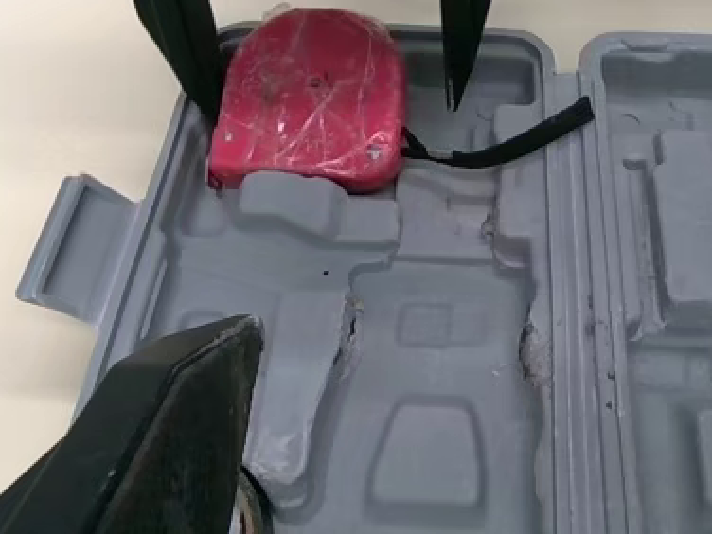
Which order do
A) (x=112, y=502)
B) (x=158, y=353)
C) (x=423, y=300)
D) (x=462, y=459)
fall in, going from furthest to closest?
(x=423, y=300)
(x=462, y=459)
(x=158, y=353)
(x=112, y=502)

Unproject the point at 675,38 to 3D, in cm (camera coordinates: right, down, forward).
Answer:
(10.6, -7.6, 23.6)

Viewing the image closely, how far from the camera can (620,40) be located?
0.784 feet

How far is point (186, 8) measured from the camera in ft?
0.76

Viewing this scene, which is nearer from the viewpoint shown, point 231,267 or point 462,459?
point 462,459

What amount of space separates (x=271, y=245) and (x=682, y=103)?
145 millimetres

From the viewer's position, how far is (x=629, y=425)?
169 mm

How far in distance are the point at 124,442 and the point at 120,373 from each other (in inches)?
0.47

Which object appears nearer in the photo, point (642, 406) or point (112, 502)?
point (112, 502)

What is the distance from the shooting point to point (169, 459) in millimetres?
71

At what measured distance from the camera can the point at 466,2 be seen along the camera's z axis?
0.21m

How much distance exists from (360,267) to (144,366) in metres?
0.14

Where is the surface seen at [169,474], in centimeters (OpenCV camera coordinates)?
(-1.7, 1.9, 7.1)

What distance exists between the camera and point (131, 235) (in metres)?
0.22

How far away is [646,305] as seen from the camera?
0.20 m

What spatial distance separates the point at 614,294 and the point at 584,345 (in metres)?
0.02

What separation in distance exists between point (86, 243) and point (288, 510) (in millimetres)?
89

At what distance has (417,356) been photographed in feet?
0.68

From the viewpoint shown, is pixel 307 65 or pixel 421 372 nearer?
pixel 421 372

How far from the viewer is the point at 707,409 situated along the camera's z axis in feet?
0.59

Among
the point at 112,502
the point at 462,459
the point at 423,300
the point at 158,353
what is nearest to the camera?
the point at 112,502

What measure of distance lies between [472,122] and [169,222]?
0.336 ft

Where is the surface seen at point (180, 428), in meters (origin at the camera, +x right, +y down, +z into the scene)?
(-0.017, 0.016, 0.074)
